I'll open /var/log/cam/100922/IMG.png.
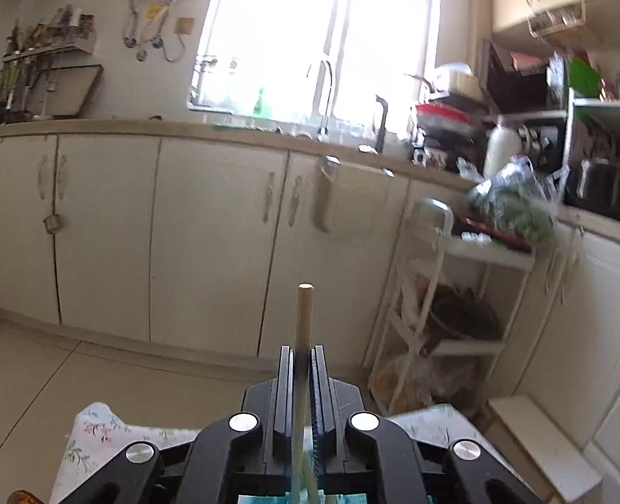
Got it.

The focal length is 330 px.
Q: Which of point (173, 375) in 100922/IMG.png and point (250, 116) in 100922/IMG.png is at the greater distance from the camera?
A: Point (250, 116) in 100922/IMG.png sits farther back.
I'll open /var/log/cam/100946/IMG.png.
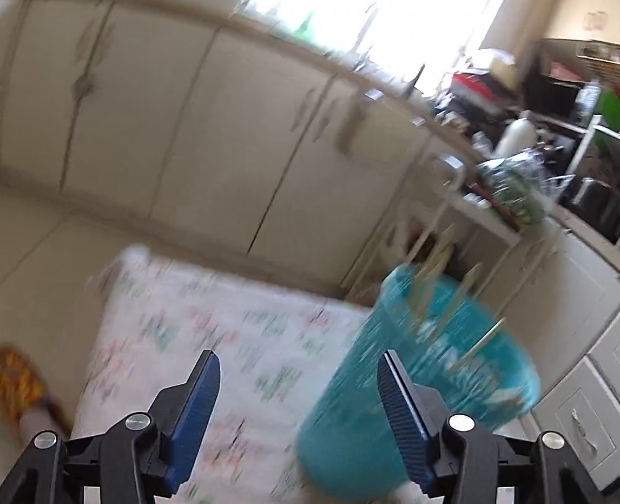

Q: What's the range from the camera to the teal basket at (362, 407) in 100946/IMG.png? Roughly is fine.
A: 18 centimetres from the camera.
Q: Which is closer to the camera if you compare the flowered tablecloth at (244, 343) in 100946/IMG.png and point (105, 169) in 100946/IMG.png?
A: It looks like the flowered tablecloth at (244, 343) in 100946/IMG.png is nearer.
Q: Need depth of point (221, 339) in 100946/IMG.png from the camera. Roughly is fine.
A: Point (221, 339) in 100946/IMG.png sits about 30 centimetres away.
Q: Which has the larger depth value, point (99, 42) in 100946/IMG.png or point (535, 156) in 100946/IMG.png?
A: My answer is point (535, 156) in 100946/IMG.png.
